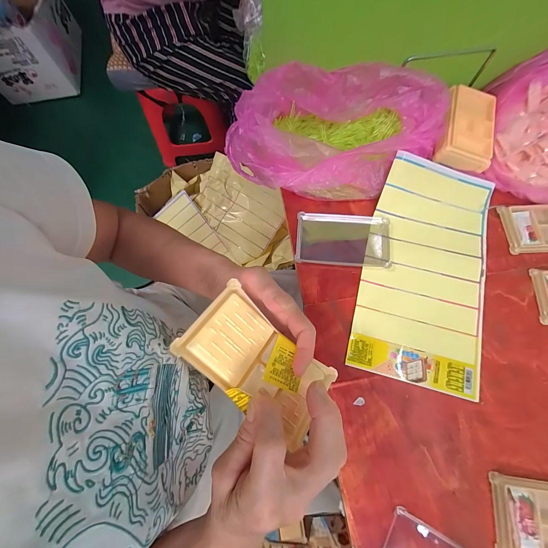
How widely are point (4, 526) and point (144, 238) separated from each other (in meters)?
0.255

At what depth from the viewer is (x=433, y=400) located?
1.131 feet

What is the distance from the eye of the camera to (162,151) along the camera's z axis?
123.6cm

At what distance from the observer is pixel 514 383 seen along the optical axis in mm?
349

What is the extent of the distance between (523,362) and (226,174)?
870 mm

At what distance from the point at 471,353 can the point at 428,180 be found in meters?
0.266

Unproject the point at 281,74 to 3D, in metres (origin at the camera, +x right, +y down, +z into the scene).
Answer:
(0.010, -0.293, 0.385)

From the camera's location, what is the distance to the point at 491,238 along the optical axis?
41.1 centimetres

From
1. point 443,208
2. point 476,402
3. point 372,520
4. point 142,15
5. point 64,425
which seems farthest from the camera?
point 142,15

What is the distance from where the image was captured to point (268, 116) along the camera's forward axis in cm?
39.9

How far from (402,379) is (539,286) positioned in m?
0.250

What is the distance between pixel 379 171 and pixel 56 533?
0.498 metres

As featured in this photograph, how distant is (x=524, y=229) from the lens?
15.96 inches

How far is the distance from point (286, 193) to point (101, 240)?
276mm

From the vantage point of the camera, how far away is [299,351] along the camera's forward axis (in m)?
0.243

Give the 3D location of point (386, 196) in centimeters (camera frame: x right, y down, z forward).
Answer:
(17.9, -12.3, 41.6)

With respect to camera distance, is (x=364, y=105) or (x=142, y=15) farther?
(x=142, y=15)

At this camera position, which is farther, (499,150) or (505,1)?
(499,150)

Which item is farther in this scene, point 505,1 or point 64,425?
point 505,1

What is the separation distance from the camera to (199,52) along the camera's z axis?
81.2 centimetres

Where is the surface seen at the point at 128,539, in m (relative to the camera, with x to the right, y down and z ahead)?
(-0.100, 0.183, 0.181)

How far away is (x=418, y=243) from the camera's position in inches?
16.20

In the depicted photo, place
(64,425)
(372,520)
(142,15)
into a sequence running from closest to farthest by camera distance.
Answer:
(64,425) < (372,520) < (142,15)
